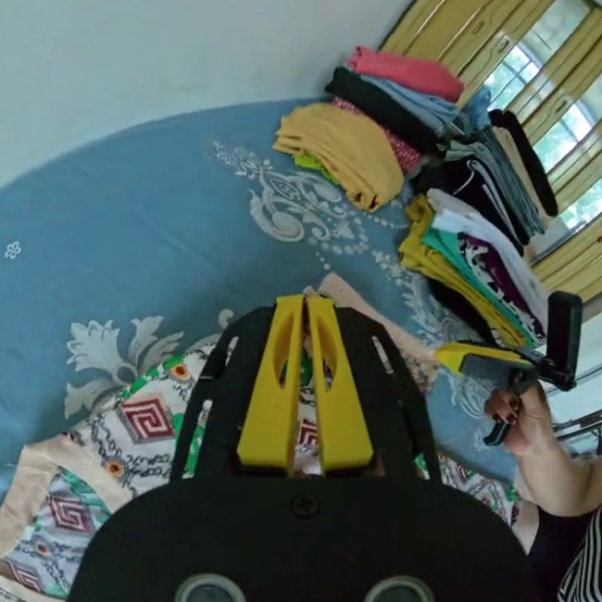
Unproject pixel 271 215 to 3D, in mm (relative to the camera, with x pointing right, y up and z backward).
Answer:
(-42, 124, -367)

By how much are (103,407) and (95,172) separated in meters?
0.306

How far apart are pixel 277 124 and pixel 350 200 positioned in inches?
10.69

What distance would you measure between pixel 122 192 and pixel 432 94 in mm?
782

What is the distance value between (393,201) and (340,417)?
0.607m

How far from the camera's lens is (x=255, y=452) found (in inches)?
2.41

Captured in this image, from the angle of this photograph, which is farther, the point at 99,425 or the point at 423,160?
the point at 423,160

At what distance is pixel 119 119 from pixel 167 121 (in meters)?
0.097

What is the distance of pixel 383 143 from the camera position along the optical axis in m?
0.574

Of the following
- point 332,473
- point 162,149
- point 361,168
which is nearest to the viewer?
point 332,473

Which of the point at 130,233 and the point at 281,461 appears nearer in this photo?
the point at 281,461

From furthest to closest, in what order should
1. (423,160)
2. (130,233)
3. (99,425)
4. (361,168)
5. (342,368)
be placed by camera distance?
(423,160) → (361,168) → (130,233) → (99,425) → (342,368)

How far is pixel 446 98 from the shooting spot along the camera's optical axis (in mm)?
537

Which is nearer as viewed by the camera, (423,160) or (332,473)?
(332,473)

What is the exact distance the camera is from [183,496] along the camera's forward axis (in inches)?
1.77

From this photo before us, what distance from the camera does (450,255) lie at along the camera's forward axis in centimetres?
42.8

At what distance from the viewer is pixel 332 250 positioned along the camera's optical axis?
38.4 centimetres

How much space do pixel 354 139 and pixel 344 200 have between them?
0.536 ft

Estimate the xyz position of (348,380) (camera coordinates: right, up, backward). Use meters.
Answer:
(0.015, -0.025, -0.081)

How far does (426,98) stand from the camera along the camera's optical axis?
539 mm

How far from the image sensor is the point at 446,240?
424 millimetres

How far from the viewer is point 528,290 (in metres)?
0.379

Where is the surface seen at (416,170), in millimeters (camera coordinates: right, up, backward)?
(329, 375, -656)
